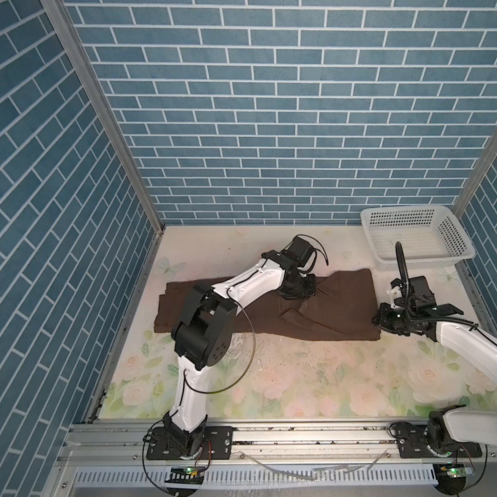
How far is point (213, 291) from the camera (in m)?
0.555
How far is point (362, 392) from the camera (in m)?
0.839
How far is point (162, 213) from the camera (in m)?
1.235
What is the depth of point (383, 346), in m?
0.920
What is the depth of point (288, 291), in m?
0.826
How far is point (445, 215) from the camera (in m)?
1.157
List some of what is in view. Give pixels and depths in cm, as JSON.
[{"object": "aluminium front mounting rail", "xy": [119, 443], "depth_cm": 76.6}]
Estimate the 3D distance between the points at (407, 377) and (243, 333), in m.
0.496
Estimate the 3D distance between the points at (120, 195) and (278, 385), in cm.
78.2
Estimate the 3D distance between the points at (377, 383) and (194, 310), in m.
0.578
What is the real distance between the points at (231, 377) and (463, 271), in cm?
91.5
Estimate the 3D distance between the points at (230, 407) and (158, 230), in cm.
78.3
